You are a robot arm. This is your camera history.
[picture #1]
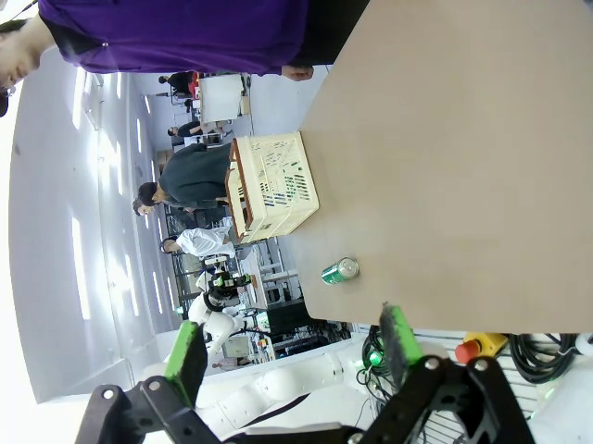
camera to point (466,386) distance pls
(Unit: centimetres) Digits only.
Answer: 8.8
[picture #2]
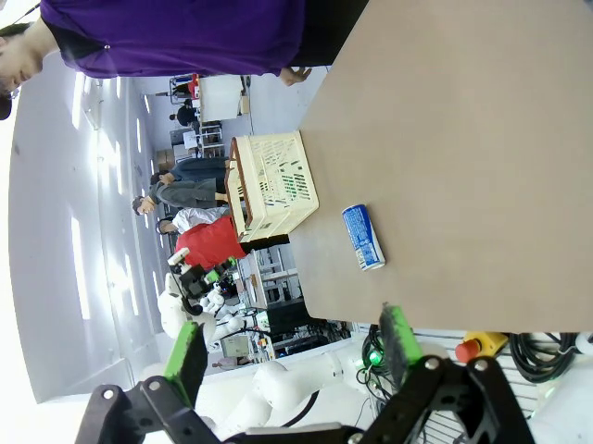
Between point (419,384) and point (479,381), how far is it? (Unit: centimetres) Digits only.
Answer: 2.0
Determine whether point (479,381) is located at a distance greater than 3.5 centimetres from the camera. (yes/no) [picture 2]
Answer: yes
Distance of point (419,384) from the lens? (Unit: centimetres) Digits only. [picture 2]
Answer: 8.8
